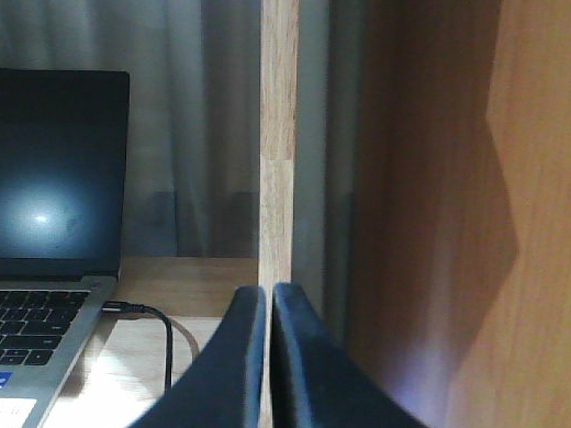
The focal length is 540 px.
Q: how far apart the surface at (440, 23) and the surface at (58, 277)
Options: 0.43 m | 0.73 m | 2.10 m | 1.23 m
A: 0.43 m
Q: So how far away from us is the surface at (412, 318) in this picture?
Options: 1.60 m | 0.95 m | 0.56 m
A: 0.56 m
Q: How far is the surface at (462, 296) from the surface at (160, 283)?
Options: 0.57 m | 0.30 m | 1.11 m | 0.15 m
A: 0.30 m
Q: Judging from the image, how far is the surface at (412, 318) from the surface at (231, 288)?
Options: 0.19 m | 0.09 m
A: 0.19 m
